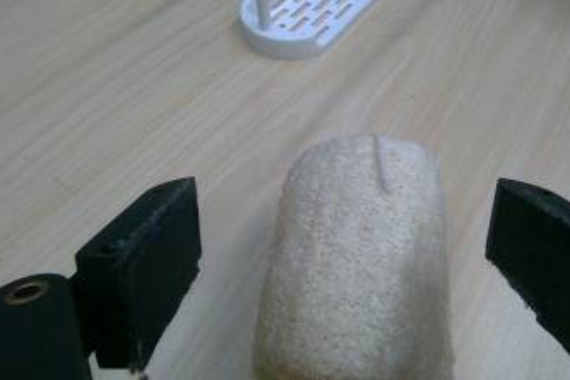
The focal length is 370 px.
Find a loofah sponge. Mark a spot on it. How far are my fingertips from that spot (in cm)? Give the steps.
Where the fingertips would meet: at (343, 199), depth ≈ 11.4 cm
Loofah sponge: at (355, 315), depth ≈ 9.8 cm
Ahead = object depth - fingertip depth = 9.8 - 11.4 = -1.6 cm
Right of the fingertips ≈ 0.2 cm
Down from the fingertips ≈ 3.0 cm
Straight-line distance = √(ahead² + right² + down²) = √((-1.6)² + 0.2² + 3.0²) = 3.4 cm
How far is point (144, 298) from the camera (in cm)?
6.8
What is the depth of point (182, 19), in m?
0.266
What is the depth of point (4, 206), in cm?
18.3
